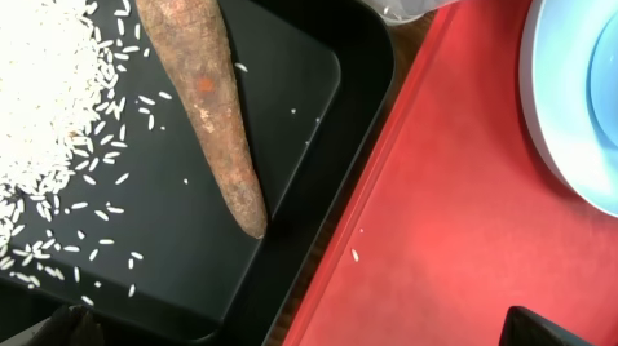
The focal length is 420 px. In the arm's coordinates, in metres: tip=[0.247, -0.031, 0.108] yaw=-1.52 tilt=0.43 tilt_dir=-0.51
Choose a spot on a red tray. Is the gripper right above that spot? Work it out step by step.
Red tray: pixel (468, 239)
Going straight down, the gripper lands at: (243, 229)
Offset right in the image ≈ 0.131 m
Offset up in the image ≈ -0.014 m
Image right, in the arm's axes = (cos(yaw), sin(yaw)) = (cos(-1.52), sin(-1.52)) = (0.051, -0.999)
Image up, in the arm's axes = (-sin(yaw), cos(yaw)) = (0.999, 0.051)
Move = offset right · image right + offset up · image up = 0.131 · (0.051, -0.999) + (-0.014) · (0.999, 0.051) = (-0.007, -0.132) m
Goal = tip + move = (0.247, -0.031) + (-0.007, -0.132) = (0.240, -0.163) m
Length of the move = √((-0.007)² + (-0.132)²) = 0.132 m
Lined up (within 0.02 m)? 0.132 ≥ 0.02, so no
